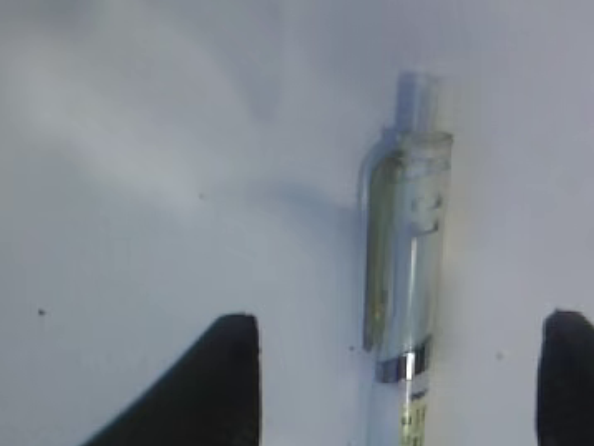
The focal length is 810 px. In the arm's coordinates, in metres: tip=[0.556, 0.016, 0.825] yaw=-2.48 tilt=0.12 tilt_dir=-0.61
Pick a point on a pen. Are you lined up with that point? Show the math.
Pen: pixel (402, 266)
Where the gripper would land: (405, 263)
Gap right in the picture ≈ -0.001 m
Gap up in the picture ≈ -0.001 m
Picture right, in the arm's axes = (cos(yaw), sin(yaw)) = (cos(-2.48), sin(-2.48)) = (-0.789, -0.614)
Picture up, in the arm's axes = (-sin(yaw), cos(yaw)) = (0.614, -0.789)
Move = gap right × picture right + gap up × picture up = -0.001 × (-0.789, -0.614) + (-0.001) × (0.614, -0.789) = (0.000, 0.001) m
Goal = tip + move = (0.556, 0.016) + (0.000, 0.001) = (0.556, 0.017) m
Length of the move = √(0.000² + 0.001²) = 0.001 m
Lined up (within 0.02 m)? 0.001 < 0.02, so yes
